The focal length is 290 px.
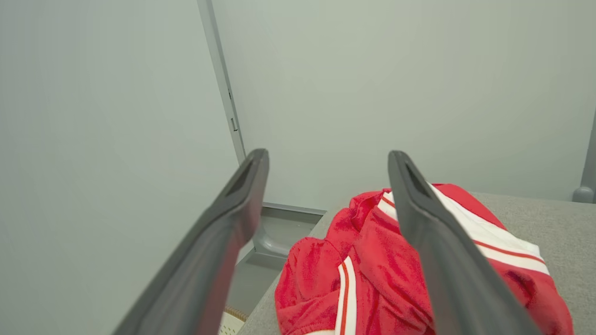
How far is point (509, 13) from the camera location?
20.50 inches

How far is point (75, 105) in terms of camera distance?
0.451m

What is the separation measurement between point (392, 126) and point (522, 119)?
11.31 inches

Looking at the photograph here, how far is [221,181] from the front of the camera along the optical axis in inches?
28.49

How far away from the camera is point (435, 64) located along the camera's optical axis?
2.046 ft

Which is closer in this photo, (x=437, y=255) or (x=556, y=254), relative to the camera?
(x=437, y=255)

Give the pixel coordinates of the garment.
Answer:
[377,283]

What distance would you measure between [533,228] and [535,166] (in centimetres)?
39.0

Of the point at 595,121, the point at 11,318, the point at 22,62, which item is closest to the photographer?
the point at 22,62

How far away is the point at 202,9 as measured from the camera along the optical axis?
624 millimetres

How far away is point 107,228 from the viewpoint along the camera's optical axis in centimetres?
51.5

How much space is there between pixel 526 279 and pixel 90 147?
58.3 cm

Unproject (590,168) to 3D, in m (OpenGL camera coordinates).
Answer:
(0.643, -0.006, -0.570)

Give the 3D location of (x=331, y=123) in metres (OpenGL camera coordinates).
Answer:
(0.094, 0.124, -0.806)

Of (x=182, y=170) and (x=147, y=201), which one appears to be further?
(x=182, y=170)

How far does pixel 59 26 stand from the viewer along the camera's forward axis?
41.7cm

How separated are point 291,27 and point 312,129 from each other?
0.288 metres

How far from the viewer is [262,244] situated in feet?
2.772
